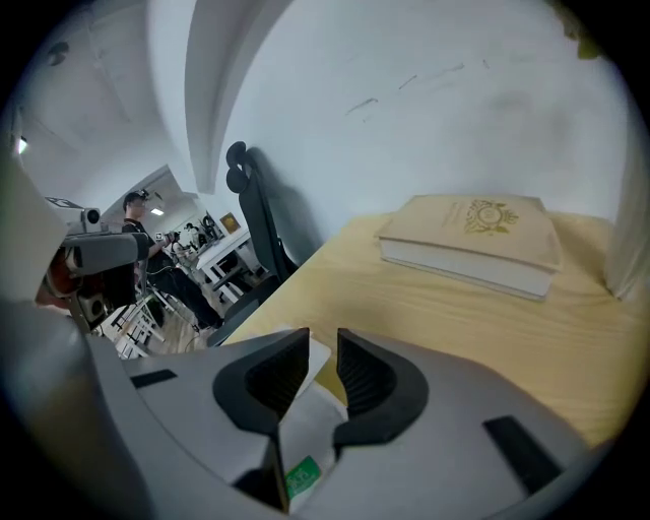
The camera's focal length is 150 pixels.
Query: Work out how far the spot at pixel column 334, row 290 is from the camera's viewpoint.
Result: Looks like 24.7 cm.
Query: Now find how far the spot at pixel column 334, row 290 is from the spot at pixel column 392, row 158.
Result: About 29.0 cm, straight-line.
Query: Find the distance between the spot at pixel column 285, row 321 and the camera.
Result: 24.0 cm or so.
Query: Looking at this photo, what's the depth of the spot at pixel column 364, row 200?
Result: About 39.5 cm from the camera.
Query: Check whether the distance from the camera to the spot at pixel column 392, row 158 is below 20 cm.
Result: no
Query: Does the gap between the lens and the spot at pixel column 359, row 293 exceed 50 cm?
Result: no
